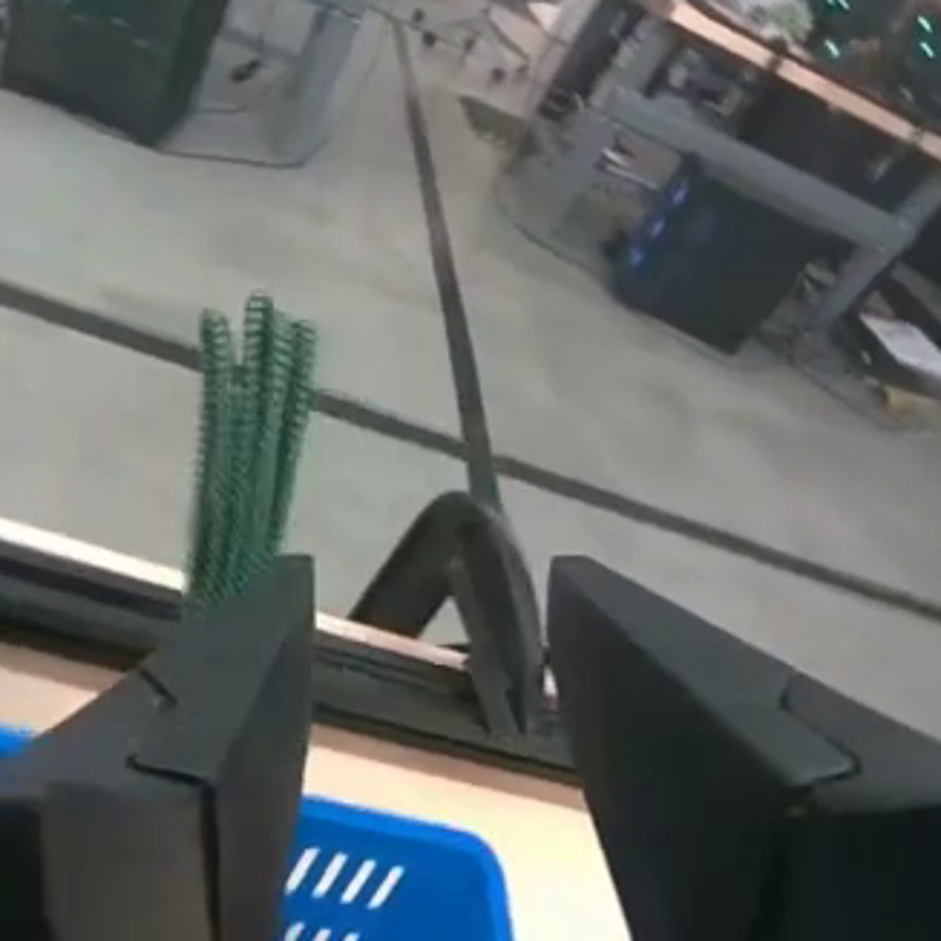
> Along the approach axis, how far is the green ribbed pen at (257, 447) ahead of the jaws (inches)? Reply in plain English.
2.6 in more.
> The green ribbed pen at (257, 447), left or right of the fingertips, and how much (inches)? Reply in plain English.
1.1 in left, more or less.
